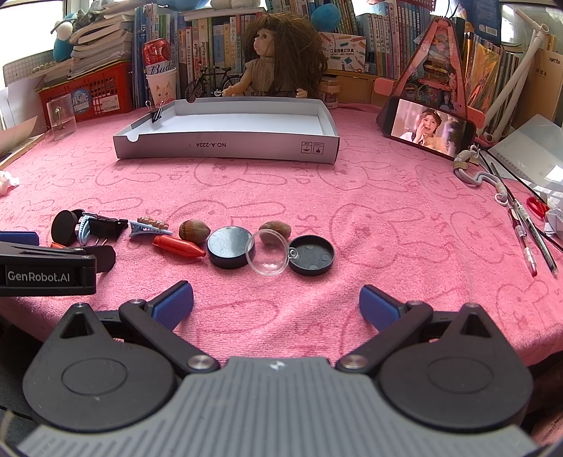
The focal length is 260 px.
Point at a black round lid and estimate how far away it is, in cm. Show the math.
Location: (311, 252)
Opposite edges: (289, 255), (334, 255)
Size in the image = 334 - 289 = 45 px
Physical size: about 3.2 cm
Depth = focal length * physical size / size in the image = 260 * 3.2 / 45 = 18.5 cm
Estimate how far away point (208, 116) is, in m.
0.470
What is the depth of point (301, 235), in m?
0.192
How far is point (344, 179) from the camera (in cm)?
28.4
